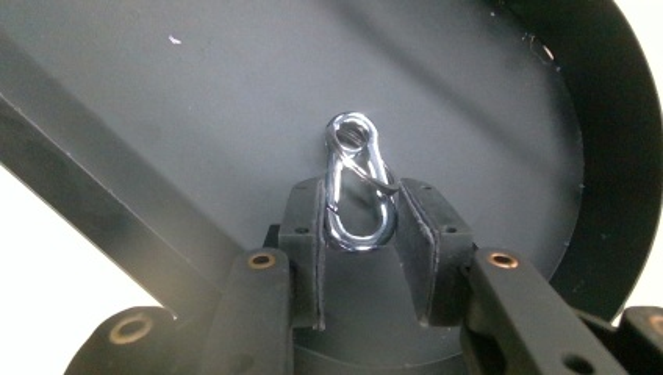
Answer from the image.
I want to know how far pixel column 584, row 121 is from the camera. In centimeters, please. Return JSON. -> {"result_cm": 12.6}
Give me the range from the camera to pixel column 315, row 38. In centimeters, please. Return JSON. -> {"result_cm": 12.4}
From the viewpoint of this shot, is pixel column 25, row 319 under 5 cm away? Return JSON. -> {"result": false}
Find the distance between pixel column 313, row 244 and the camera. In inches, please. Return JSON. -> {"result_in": 2.9}
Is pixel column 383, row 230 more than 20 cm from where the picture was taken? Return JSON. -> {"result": false}
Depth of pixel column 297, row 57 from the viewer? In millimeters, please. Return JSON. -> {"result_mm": 124}
